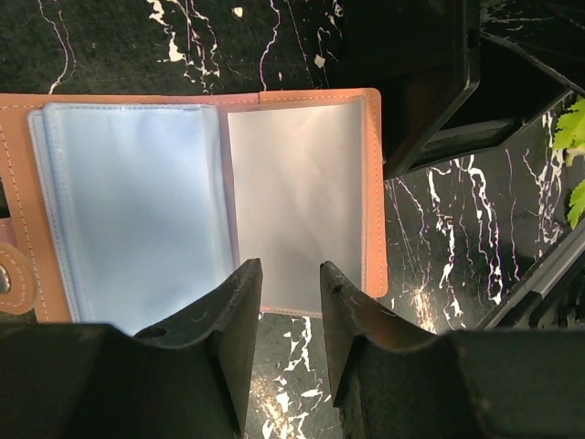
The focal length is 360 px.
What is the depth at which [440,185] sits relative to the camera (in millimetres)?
261

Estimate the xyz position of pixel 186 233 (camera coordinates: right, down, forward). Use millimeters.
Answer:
(-47, 5, 156)

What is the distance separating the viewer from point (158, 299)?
153 mm

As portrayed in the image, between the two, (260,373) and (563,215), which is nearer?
(260,373)

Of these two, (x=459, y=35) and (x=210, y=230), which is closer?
(x=459, y=35)

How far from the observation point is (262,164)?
162mm

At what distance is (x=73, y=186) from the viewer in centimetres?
13.0

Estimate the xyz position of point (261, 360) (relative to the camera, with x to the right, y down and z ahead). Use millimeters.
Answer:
(-18, 77, 199)

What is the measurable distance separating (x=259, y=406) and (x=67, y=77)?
18.6 centimetres

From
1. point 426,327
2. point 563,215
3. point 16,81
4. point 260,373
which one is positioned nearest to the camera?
point 16,81

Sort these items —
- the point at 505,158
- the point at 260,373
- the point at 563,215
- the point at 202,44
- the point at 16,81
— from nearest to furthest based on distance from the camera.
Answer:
the point at 16,81
the point at 202,44
the point at 260,373
the point at 505,158
the point at 563,215

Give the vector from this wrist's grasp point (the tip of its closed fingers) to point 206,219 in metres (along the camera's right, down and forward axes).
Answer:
(-0.037, -0.021, 0.011)

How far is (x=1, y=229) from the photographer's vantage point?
0.125m

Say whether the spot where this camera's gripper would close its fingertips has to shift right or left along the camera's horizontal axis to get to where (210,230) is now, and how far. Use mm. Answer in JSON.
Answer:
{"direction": "left", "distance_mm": 36}

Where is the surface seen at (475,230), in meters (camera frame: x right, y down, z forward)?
(0.152, 0.006, 0.297)

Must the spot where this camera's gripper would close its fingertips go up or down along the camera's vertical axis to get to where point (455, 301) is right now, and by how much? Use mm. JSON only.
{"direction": "down", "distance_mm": 46}

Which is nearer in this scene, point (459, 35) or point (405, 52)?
point (459, 35)

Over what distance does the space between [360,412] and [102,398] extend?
4.9 cm

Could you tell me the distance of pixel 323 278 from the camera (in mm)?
127

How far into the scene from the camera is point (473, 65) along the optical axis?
135 mm

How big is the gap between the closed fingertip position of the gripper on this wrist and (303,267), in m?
0.026

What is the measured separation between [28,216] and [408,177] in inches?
8.22

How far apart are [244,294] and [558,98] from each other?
0.701 feet

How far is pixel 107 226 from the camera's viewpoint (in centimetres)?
13.9

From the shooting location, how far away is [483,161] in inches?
11.29

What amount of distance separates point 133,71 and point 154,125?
0.076 ft

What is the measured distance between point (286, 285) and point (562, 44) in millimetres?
156
